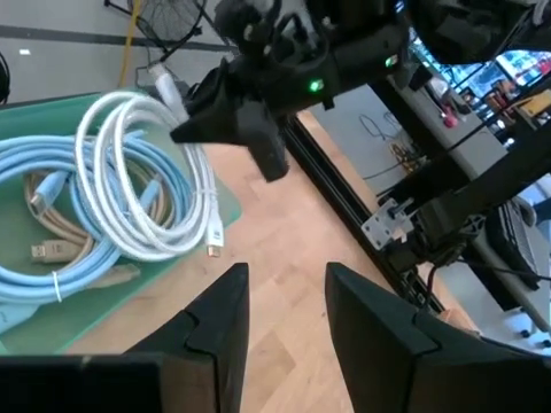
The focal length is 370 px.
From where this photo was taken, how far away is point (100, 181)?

roughly 27.3 centimeters

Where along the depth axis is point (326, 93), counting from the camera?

roughly 30.2 centimeters

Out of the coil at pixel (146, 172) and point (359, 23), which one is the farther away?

the coil at pixel (146, 172)

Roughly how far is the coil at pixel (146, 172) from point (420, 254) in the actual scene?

roughly 45.9 centimeters

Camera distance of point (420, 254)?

roughly 62.9 centimeters

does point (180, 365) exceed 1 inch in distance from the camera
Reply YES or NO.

YES

